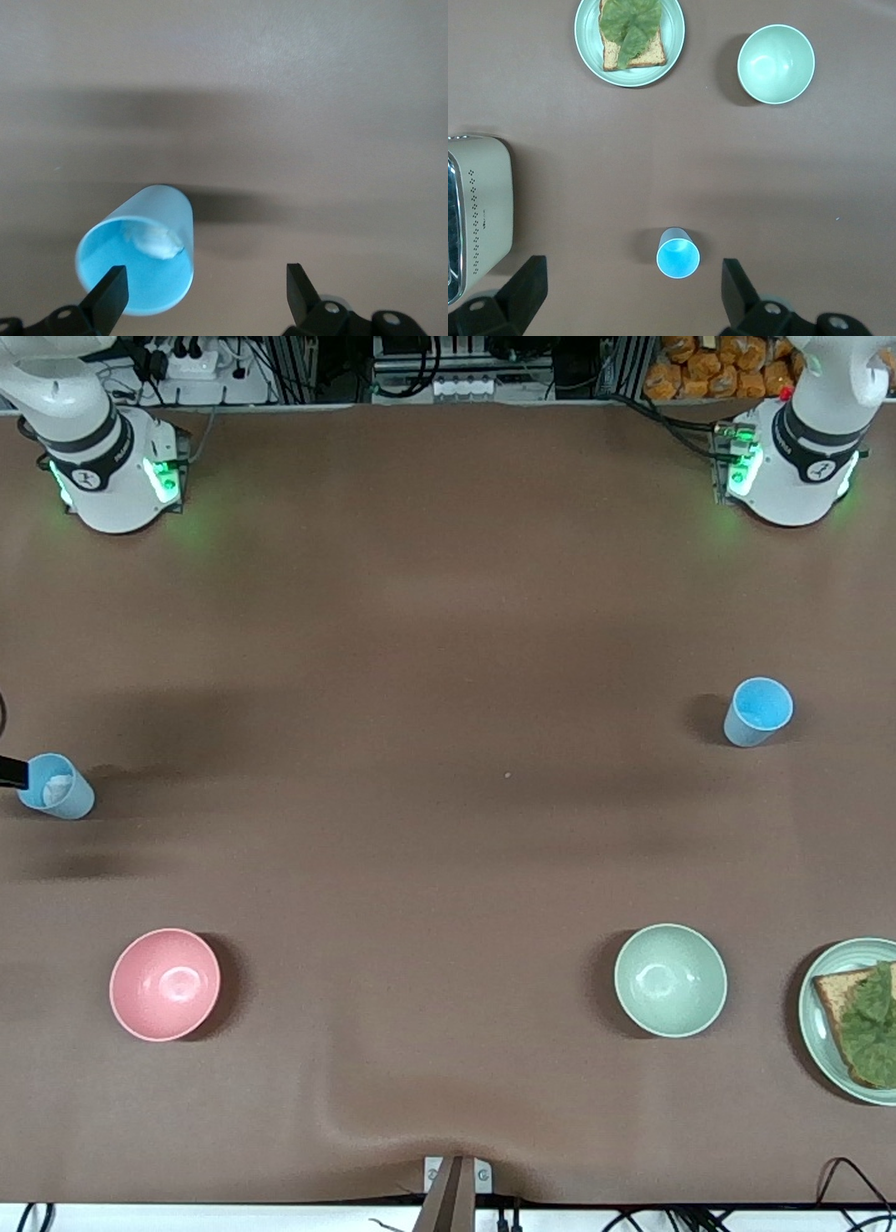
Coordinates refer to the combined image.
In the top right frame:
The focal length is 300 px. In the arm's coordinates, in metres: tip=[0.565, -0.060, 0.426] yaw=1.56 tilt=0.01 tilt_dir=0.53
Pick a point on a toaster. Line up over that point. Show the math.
Toaster: at (456, 216)
Spot straight below the gripper: (647, 172)
Gap right in the picture: about -0.271 m
Gap up in the picture: about -0.035 m
Picture right, in the arm's axes = (cos(yaw), sin(yaw)) = (cos(1.56), sin(1.56)) = (0.011, 1.000)
Picture up, in the arm's axes = (-sin(yaw), cos(yaw)) = (-1.000, 0.011)
Move = gap right * picture right + gap up * picture up = -0.271 * (0.011, 1.000) + (-0.035) * (-1.000, 0.011) = (0.032, -0.271) m
Goal = tip + move = (0.565, -0.060) + (0.032, -0.271) = (0.597, -0.331) m
Length of the move = sqrt(0.032^2 + (-0.271)^2) = 0.273 m
Already lined up (within 0.02 m)? 0.273 >= 0.02, so no
